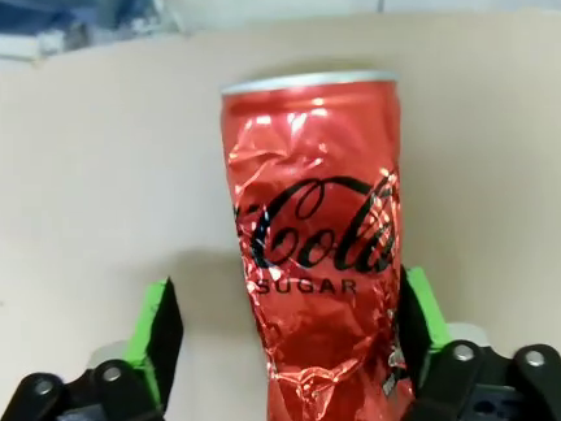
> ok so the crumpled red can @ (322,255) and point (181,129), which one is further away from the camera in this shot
Point (181,129)
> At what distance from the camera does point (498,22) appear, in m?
0.147 metres
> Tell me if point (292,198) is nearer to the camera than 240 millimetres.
Yes
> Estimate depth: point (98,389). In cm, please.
9.5 centimetres
